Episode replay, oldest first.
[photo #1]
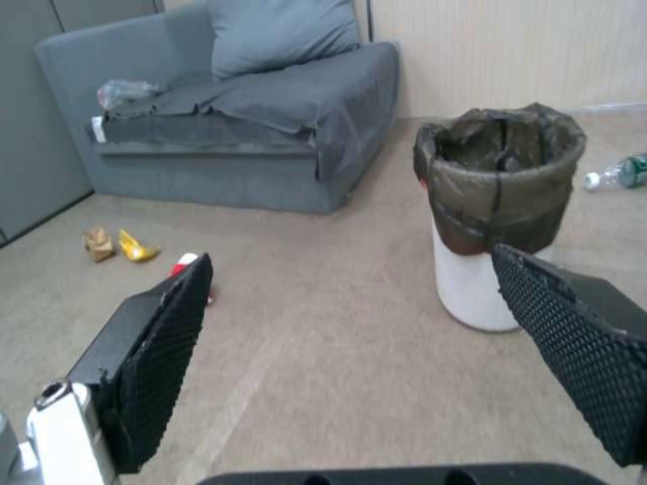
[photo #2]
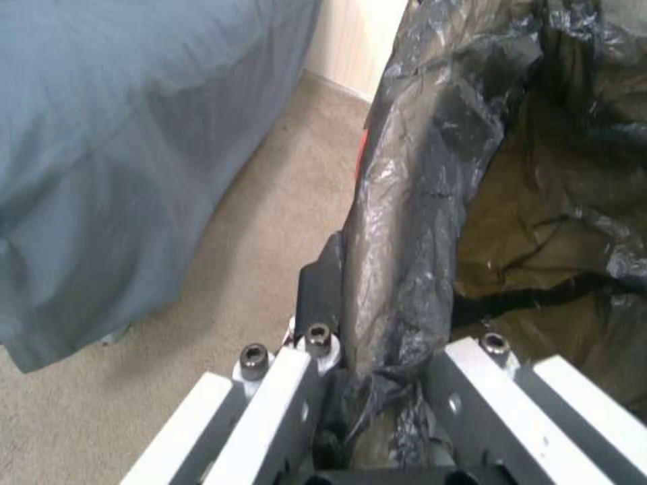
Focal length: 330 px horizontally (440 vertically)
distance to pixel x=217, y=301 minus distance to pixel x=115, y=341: 69 mm
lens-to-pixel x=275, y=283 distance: 540 mm
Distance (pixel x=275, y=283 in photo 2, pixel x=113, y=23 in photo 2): 340 mm
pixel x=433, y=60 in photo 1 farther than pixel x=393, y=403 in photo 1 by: 902 mm
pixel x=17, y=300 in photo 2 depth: 202 mm
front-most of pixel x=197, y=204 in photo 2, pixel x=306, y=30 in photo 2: Pixel x=197, y=204 in photo 2
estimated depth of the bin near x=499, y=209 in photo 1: 494 mm
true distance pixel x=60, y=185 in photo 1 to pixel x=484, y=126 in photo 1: 1835 mm
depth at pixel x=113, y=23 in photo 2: 272 mm
